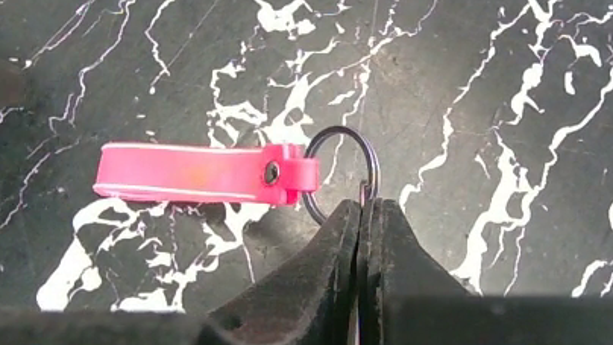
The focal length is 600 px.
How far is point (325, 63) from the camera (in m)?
0.263
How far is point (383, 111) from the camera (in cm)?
26.5
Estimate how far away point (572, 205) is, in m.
0.277
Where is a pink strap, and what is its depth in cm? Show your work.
Position in the image: (146, 174)
Edge pixels: (206, 202), (207, 147)
Size in pixels = sqrt((207 - 206)^2 + (202 - 147)^2) = 55 px
Physical size: about 2.1 cm
Distance = focal length * physical size / size in pixels = 600 * 2.1 / 55 = 22.9 cm
